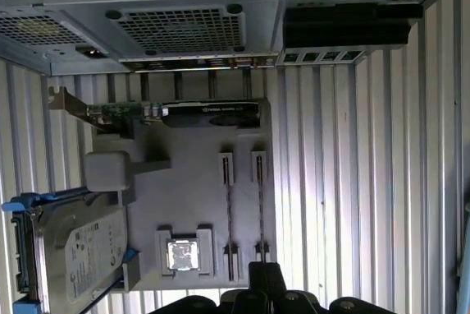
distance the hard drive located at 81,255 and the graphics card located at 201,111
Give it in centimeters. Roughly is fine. 16
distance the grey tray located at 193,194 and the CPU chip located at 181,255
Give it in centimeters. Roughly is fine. 7
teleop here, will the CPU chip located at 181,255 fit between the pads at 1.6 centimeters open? No
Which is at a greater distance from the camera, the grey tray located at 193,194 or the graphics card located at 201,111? grey tray
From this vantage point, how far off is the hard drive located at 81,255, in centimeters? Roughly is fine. 28
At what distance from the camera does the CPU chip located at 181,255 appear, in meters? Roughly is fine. 0.36
